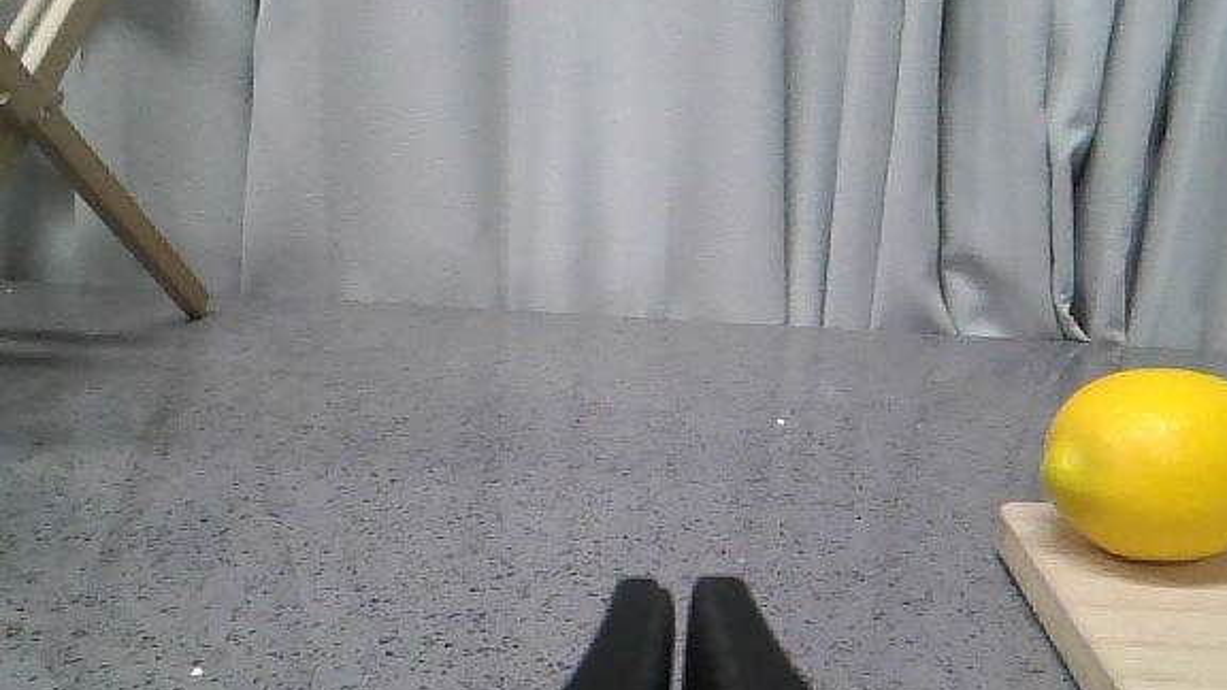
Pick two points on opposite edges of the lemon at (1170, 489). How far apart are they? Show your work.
Actual size ~ 6.5 cm
Endpoints: (1170, 369), (1170, 561)
Size in pixels = 561 - 369 = 192 px
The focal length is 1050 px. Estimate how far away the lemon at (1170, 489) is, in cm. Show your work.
Distance = focal length * actual size / size in pixels = 1050 * 6.5 / 192 = 35.5 cm
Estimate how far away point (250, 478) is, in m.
0.439
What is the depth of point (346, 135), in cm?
69.7
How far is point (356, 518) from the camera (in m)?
0.407
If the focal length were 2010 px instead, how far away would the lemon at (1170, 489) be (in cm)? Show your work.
Distance = focal length * actual size / size in pixels = 2010 * 6.5 / 192 = 68.0 cm
